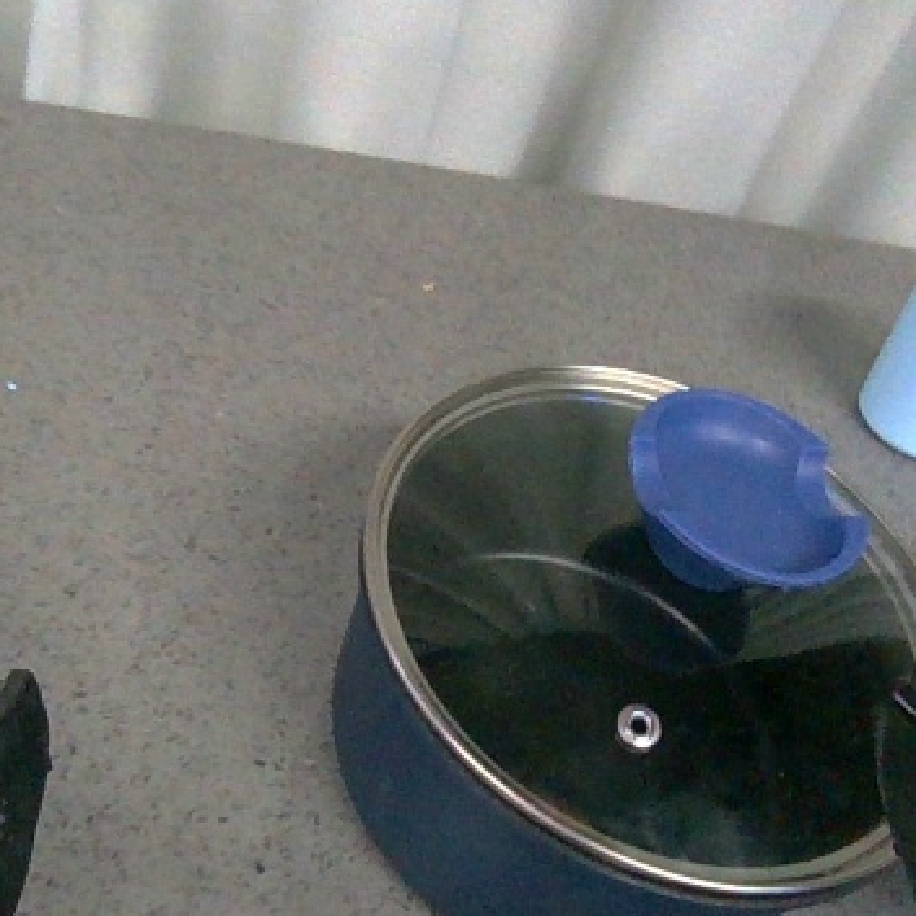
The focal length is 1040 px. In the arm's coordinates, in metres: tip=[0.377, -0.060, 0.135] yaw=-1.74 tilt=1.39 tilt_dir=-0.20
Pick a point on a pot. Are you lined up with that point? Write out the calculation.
Pot: pixel (538, 860)
Going straight down, the gripper lands: below the image
Gap right in the image: about 0.061 m
Gap up in the image: about 0.062 m
Image right, in the arm's axes = (cos(yaw), sin(yaw)) = (cos(-1.74), sin(-1.74)) = (-0.168, -0.986)
Image up, in the arm's axes = (-sin(yaw), cos(yaw)) = (0.986, -0.168)
Move = gap right * image right + gap up * image up = 0.061 * (-0.168, -0.986) + 0.062 * (0.986, -0.168) = (0.051, -0.071) m
Target = tip + move = (0.377, -0.060) + (0.051, -0.071) = (0.428, -0.131) m
Distance to move = sqrt(0.051^2 + (-0.071)^2) = 0.087 m
Lined up (within 0.02 m)? 0.087 >= 0.02, so no
